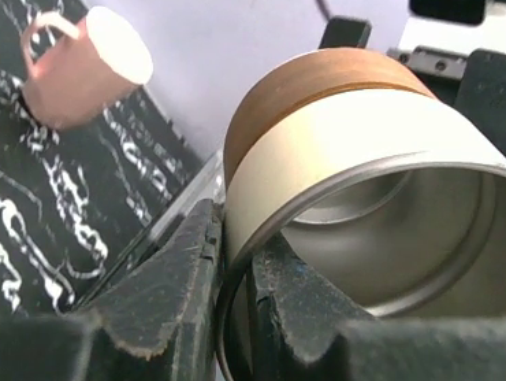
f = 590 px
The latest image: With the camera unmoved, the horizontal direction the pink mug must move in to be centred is right.
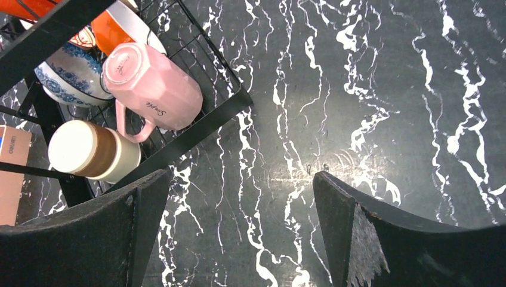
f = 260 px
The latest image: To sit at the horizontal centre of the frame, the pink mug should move right.
